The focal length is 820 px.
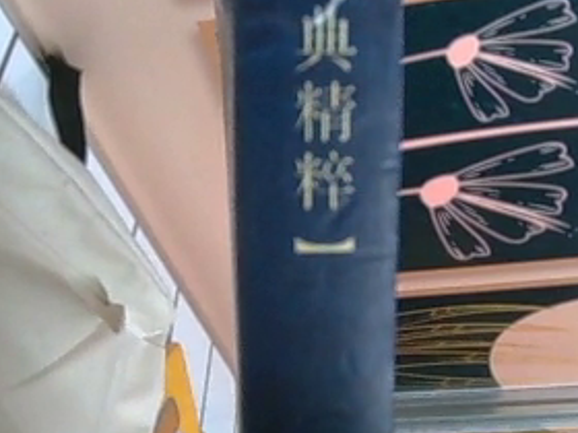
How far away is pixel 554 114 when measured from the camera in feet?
2.008

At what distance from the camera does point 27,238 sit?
1.416 feet

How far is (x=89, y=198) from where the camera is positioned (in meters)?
0.468

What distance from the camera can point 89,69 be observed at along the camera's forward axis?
1.981 ft

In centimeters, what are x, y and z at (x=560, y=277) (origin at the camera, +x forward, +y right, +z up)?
(77.5, 26.1, -5.9)

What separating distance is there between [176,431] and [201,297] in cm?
17.2

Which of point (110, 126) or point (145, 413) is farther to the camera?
point (110, 126)

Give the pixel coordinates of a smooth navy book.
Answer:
[314,180]

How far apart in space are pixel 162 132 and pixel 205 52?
92 millimetres

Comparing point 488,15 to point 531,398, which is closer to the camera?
point 488,15

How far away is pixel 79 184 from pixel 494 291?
478 millimetres

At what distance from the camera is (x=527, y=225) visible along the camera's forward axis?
0.716 metres

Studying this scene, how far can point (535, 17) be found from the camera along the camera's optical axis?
0.545 meters

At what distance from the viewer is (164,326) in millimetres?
548

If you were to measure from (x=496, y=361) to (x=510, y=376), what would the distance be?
40 millimetres

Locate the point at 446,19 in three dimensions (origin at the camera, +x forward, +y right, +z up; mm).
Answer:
(552, 106, 131)

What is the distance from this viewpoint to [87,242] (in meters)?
0.472
